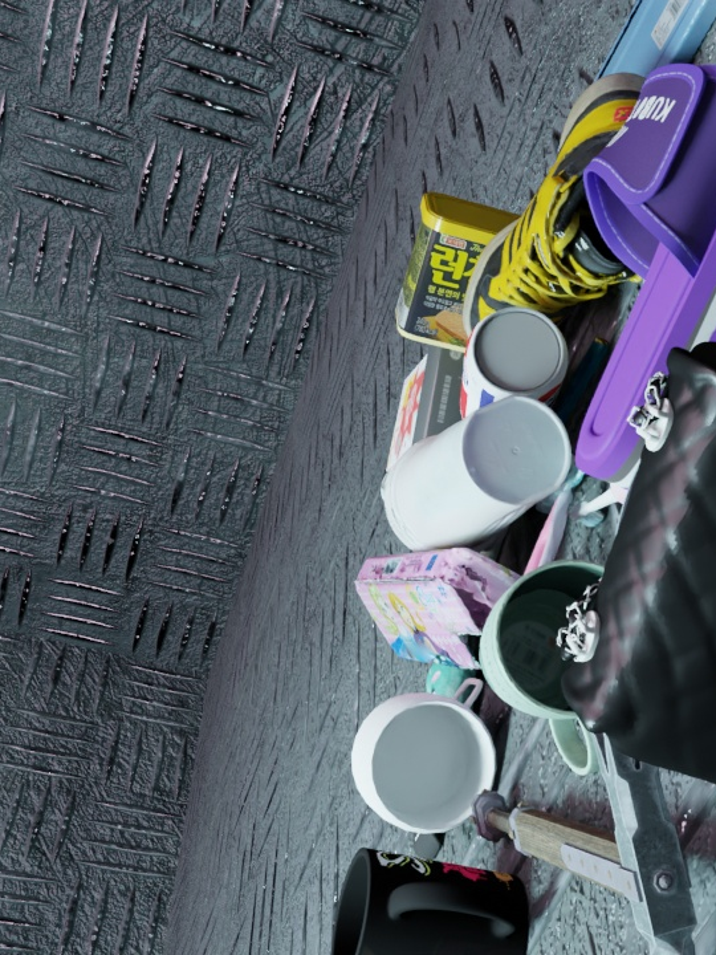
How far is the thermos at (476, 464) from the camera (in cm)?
84.8
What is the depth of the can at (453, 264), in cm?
96.2
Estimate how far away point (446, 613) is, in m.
0.86
